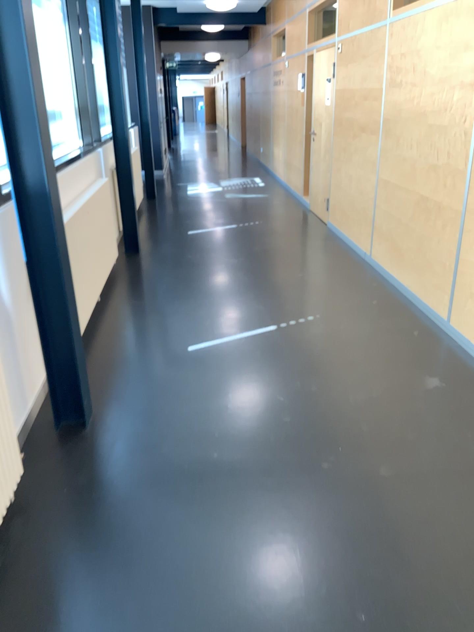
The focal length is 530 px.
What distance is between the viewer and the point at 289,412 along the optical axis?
9.09 ft

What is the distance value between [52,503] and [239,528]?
0.78 metres

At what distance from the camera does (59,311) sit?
7.95 ft

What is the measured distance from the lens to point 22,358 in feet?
8.38

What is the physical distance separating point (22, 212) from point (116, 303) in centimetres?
202

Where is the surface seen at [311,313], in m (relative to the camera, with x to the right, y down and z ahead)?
(0.57, 0.03, 4.05)

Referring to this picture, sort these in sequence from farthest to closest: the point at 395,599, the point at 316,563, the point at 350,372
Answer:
the point at 350,372 → the point at 316,563 → the point at 395,599

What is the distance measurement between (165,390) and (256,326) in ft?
3.45

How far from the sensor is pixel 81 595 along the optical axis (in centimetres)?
176

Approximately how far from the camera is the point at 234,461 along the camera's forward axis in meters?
2.40

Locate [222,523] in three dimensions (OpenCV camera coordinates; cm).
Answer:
(-5, 83, 205)

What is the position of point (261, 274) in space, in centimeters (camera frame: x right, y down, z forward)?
(24, -33, 499)

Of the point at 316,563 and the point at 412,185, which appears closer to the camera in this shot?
the point at 316,563

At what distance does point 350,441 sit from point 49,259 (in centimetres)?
162

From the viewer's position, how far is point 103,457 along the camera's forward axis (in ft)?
8.02

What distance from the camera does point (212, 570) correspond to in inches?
72.5

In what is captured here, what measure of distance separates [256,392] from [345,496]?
2.98ft

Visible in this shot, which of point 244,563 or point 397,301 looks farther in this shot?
point 397,301

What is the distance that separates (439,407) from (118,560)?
178cm

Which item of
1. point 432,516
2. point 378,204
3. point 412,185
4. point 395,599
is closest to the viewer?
point 395,599

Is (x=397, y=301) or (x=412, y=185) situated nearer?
(x=412, y=185)

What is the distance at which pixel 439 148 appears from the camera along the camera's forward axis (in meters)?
3.53

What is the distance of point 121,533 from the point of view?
201 cm
